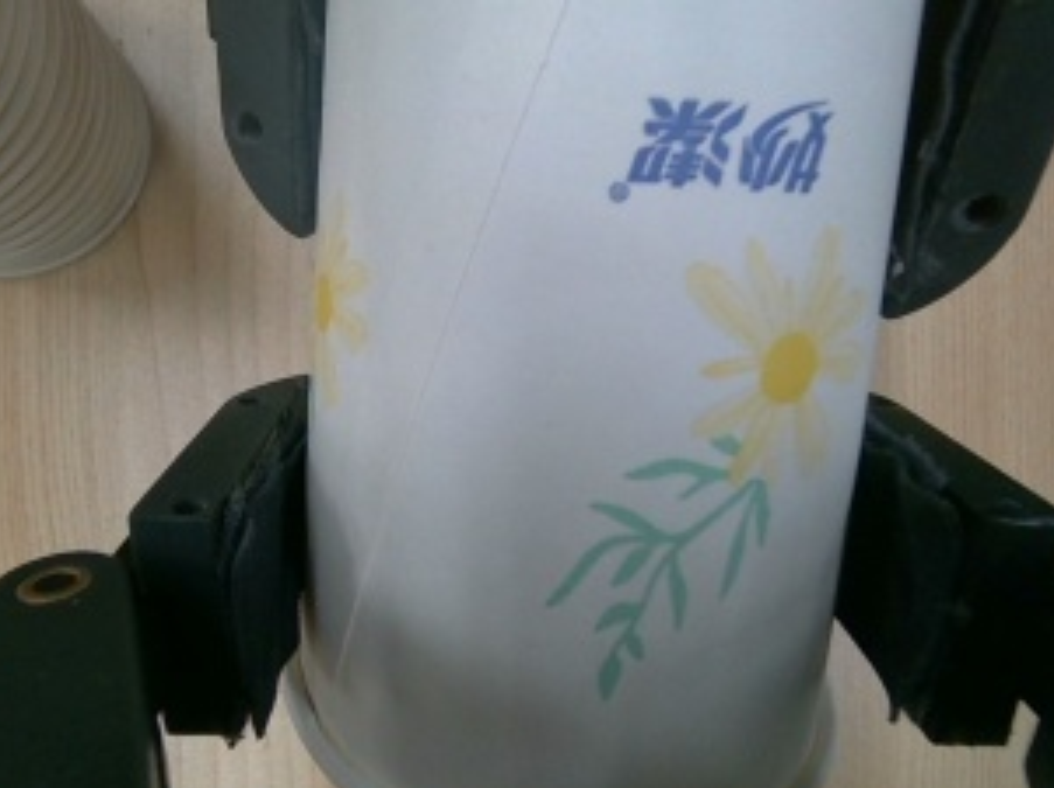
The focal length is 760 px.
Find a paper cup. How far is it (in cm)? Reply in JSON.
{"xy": [614, 166], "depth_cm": 5.0}
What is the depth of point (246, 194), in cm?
19.3
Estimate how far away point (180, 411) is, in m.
0.191
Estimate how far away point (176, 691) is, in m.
0.062
